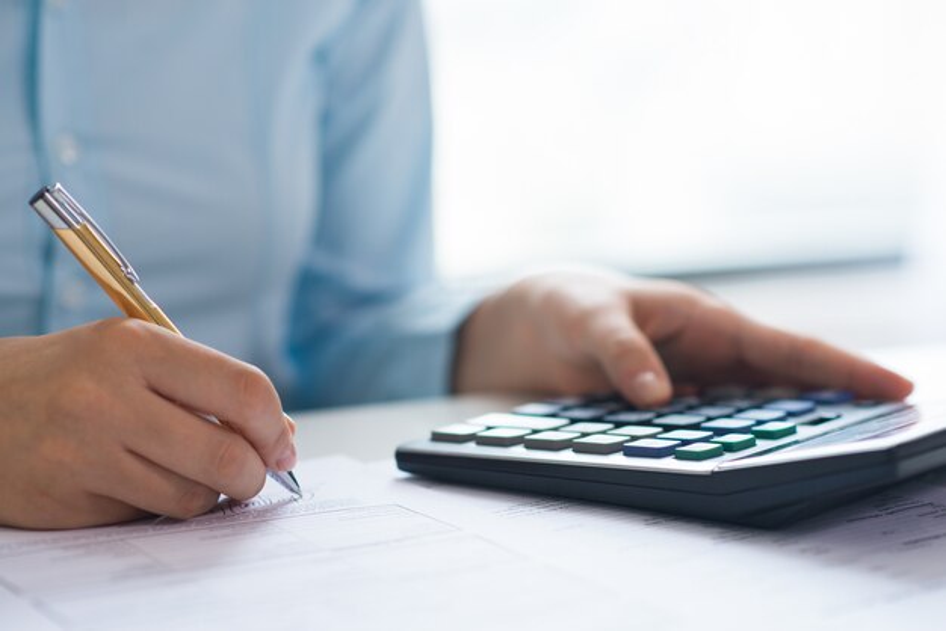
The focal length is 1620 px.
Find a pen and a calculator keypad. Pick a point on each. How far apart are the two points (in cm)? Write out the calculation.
Pen: pixel (112, 272), depth ≈ 50.1 cm
Calculator keypad: pixel (658, 424), depth ≈ 56.3 cm
Gap across the image ≈ 18.3 cm
Depth gap = 56.3 − 50.1 = 6.2 cm
Straight-line distance = √(gap across the image² + depth gap²) = √(18.3² + 6.2²) = 19.3 cm
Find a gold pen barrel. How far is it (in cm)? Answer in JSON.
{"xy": [112, 277], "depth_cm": 50.2}
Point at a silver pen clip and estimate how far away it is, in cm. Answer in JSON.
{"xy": [74, 219], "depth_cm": 48.9}
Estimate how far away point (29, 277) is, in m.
0.764
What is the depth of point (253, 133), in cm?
83.9
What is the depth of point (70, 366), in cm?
50.3
